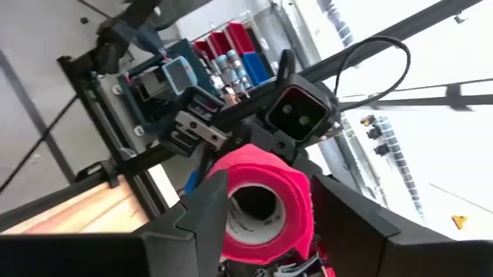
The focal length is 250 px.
- How should the TCP move vertically in its camera image, up or down, to point straight at the roll located at column 269, row 226?
- Down
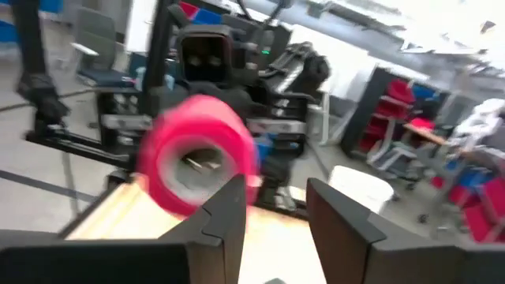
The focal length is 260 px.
- How should the TCP move vertically in its camera image, up or down, to point straight at the bandage roll located at column 202, row 125?
- Up
